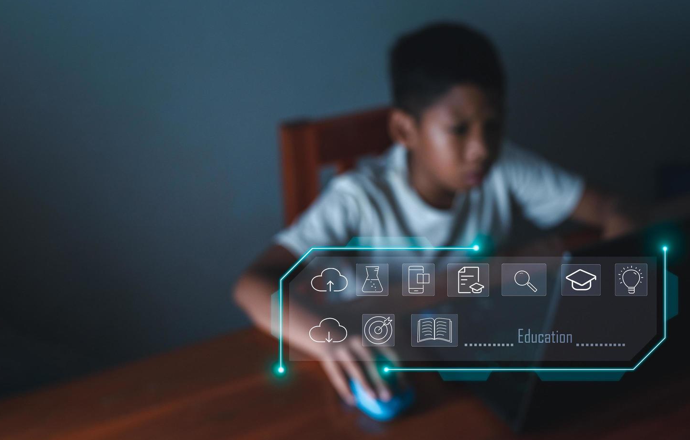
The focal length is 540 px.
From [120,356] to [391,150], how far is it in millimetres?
610

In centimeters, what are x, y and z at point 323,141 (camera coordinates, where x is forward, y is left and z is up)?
(77, 3, 11)

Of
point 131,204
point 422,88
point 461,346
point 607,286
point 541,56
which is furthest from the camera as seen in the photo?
point 541,56

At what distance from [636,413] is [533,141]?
90 cm

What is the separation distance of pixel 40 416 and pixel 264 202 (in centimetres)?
59

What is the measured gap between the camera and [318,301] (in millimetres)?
603

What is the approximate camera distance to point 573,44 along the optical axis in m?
1.20

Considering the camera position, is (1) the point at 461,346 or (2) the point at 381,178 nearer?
(1) the point at 461,346

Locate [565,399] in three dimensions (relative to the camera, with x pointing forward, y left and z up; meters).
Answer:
(0.43, -0.18, -0.14)

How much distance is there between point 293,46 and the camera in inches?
36.4

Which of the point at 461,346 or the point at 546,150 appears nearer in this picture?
the point at 461,346

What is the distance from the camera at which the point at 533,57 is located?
1.16 metres

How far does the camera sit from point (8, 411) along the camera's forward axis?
1.61 feet

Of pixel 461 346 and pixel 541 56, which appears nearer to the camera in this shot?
pixel 461 346

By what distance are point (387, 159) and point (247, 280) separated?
1.05 ft

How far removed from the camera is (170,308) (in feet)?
3.30

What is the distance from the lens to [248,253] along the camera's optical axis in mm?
1033

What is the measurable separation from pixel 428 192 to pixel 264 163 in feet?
1.04

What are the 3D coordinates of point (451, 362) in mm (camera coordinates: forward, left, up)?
(489, -98, -130)

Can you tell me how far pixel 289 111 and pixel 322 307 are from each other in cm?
50

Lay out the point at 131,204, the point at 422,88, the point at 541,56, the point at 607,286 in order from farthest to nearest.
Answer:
the point at 541,56, the point at 131,204, the point at 422,88, the point at 607,286

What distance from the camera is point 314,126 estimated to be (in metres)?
0.76

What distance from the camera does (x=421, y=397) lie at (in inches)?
19.2
